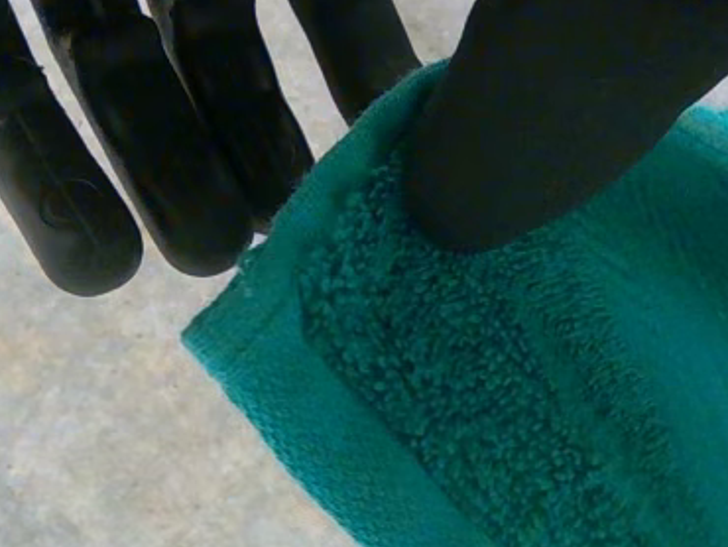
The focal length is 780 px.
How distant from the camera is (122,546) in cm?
58.4

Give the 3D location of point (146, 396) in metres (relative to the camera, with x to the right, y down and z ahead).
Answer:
(-0.170, 0.096, 0.589)

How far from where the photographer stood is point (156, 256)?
59.2 cm

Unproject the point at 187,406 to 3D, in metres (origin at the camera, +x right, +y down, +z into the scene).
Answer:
(-0.138, 0.104, 0.593)

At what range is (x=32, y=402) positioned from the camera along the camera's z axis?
57.6 centimetres

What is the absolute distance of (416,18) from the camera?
2.070ft

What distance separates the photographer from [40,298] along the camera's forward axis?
57.8 centimetres

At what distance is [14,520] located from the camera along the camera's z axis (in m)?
0.573

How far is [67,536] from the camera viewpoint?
0.578 metres

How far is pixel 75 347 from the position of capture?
1.908ft

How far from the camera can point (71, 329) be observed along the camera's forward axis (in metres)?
0.581
